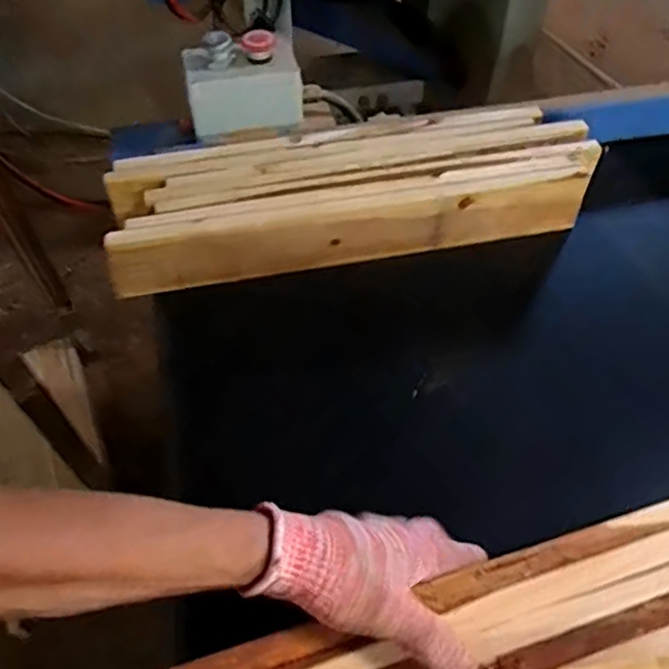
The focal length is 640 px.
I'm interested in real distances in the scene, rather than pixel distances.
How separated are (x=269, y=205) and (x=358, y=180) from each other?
103 mm

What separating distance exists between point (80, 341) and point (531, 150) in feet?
3.58

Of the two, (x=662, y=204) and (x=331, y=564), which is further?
(x=662, y=204)

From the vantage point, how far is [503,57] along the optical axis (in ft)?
5.17

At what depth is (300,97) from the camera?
0.75 meters

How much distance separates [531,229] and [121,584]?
1.888 feet

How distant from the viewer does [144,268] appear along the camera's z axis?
652mm

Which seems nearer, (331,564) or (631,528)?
(331,564)

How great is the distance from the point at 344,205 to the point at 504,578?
0.40 m

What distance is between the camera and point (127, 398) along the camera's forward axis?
176.4 cm

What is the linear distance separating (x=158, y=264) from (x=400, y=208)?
0.26 m

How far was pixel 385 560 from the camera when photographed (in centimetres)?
39.8

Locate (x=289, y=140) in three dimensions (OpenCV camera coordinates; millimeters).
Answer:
(-52, -222, 734)

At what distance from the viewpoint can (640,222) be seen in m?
0.77

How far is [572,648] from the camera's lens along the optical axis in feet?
1.35

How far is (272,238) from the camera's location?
662mm

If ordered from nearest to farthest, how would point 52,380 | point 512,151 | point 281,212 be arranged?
point 281,212 < point 512,151 < point 52,380

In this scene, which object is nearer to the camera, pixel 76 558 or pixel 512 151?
pixel 76 558

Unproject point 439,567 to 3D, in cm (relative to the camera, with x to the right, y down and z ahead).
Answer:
(7.2, 15.9, 43.6)

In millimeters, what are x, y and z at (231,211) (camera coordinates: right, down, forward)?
(-105, -126, 652)

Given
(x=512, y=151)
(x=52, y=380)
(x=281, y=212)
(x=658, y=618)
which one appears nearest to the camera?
(x=658, y=618)

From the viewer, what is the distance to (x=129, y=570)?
14.66 inches

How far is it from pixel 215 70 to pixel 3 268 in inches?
56.82
